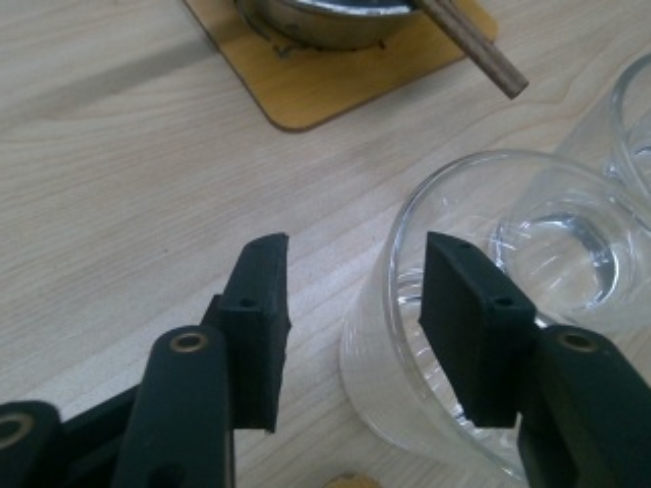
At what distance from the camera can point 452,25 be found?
16.2cm

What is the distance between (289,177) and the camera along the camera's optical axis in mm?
192

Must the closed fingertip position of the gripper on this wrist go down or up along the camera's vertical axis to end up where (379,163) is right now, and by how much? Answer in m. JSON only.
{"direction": "up", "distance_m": 0.044}

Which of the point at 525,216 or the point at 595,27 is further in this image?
the point at 595,27

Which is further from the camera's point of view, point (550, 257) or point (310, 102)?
point (310, 102)

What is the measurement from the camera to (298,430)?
15.4 cm

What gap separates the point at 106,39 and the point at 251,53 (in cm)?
6.9

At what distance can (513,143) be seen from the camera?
8.55 inches

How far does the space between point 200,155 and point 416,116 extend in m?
0.104

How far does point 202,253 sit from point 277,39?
11.5cm

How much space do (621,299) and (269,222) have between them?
5.72 inches

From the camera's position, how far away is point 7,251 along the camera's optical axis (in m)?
0.162

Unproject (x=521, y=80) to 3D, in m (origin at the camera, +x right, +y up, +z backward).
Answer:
(0.068, 0.057, -0.155)

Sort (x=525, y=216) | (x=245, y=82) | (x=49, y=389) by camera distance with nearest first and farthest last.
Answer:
(x=49, y=389) < (x=525, y=216) < (x=245, y=82)

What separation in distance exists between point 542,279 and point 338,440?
0.103 meters

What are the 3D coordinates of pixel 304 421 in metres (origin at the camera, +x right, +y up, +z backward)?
(-0.008, -0.063, -0.155)

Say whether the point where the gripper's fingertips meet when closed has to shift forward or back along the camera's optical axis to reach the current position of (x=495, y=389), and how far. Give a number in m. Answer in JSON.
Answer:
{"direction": "back", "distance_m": 0.037}

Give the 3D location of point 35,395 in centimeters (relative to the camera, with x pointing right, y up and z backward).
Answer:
(-9.9, -5.2, -14.6)

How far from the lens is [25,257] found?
0.163 m

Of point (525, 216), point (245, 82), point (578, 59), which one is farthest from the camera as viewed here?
point (578, 59)

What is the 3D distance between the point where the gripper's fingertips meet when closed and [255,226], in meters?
0.077

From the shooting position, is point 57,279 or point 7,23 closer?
point 57,279

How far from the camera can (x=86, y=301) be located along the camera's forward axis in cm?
16.0

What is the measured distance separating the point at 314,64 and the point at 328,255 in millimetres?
98

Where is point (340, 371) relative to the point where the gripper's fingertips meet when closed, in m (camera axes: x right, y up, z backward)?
(-0.001, -0.039, -0.049)

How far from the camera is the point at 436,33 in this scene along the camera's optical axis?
0.232 metres

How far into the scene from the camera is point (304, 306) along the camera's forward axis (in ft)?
0.561
